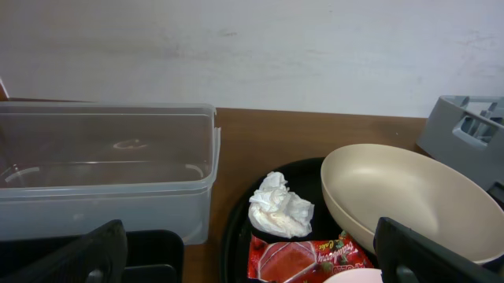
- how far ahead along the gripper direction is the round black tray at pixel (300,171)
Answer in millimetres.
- Approx. 275mm.
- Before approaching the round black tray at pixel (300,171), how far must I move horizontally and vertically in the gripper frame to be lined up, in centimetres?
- Go 7.3cm right and 15.0cm down.
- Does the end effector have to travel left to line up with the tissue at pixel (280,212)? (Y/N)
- N
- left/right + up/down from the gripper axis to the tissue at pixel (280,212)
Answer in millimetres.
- Move 30mm right and 132mm down.
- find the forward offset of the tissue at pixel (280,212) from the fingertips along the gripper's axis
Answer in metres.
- 0.159m.
